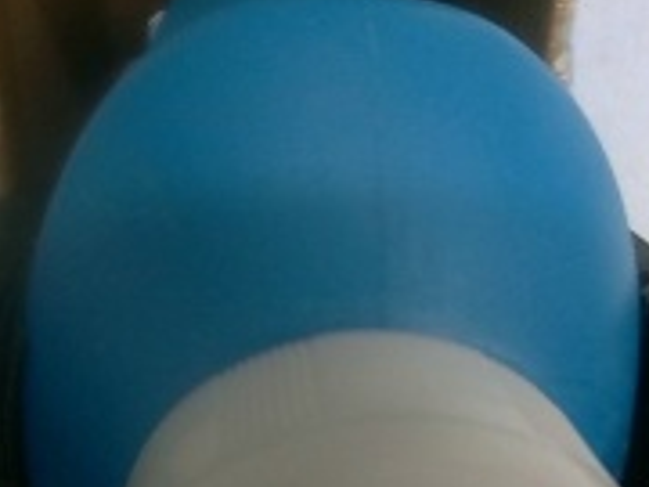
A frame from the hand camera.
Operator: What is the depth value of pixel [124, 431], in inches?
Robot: 2.7 inches
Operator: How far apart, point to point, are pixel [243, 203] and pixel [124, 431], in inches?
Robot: 0.9 inches
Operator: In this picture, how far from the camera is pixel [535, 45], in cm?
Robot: 13.0 centimetres
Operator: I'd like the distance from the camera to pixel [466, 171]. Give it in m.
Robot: 0.073 metres
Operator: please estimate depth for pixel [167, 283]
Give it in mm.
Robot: 68 millimetres
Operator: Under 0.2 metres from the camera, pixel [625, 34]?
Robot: no
